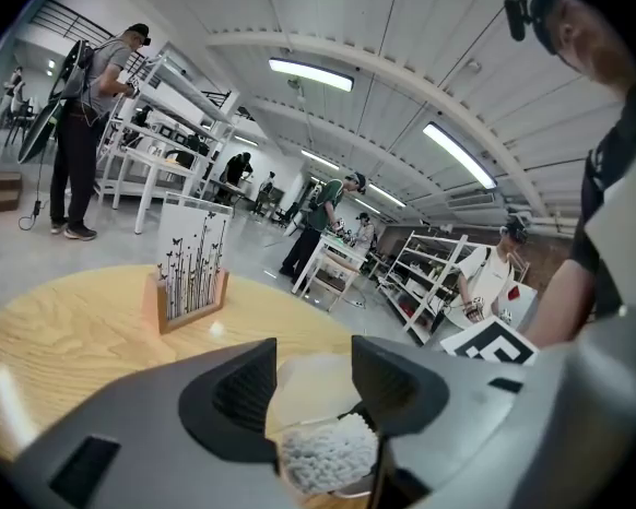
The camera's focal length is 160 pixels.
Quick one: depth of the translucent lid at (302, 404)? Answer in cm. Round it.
The translucent lid at (302, 404) sits about 16 cm away.
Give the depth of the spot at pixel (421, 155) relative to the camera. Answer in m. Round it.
I'd say 2.50 m.
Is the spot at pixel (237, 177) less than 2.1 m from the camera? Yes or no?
No.
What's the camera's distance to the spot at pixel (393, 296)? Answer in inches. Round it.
I'd estimate 141 in.
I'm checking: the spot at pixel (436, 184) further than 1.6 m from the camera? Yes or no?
Yes.
